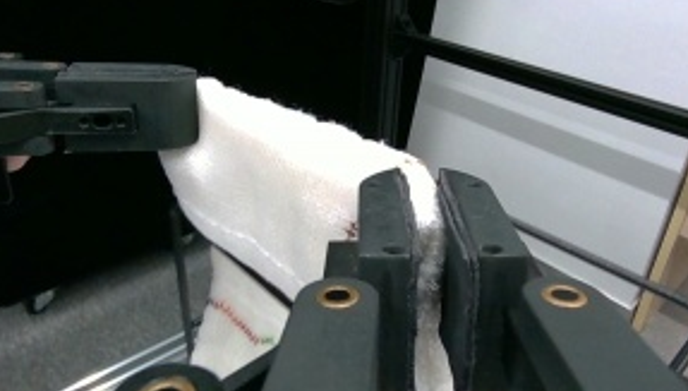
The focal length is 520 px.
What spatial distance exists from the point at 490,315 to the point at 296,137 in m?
0.10

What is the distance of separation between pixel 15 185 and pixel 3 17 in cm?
40.1

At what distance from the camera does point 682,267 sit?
1433mm

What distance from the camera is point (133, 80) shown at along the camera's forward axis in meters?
0.16

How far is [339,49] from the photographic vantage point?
4.815 feet

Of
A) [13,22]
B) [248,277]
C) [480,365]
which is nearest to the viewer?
[480,365]

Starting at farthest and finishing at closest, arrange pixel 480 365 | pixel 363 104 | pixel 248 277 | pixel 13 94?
1. pixel 363 104
2. pixel 248 277
3. pixel 13 94
4. pixel 480 365

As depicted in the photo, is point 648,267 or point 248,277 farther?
point 648,267

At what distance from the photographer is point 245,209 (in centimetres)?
17.9

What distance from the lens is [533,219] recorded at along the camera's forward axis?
150.4 cm

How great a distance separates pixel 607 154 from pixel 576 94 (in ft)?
1.25

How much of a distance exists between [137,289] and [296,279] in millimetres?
1527

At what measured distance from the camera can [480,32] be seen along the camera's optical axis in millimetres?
1432

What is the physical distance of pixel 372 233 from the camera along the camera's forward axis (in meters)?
0.09

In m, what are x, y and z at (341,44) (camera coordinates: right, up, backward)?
(-0.005, 0.427, -1.462)

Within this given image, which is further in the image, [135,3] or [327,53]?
[327,53]

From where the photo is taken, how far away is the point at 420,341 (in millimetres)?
100

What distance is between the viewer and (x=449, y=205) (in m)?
0.10

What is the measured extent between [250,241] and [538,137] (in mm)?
1362

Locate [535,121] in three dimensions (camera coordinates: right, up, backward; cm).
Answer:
(52.7, 20.4, -139.3)

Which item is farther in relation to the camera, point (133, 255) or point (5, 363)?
point (133, 255)

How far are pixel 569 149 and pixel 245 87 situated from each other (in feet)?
2.84

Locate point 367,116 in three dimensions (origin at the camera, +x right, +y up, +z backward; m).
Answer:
(0.069, 0.220, -1.444)
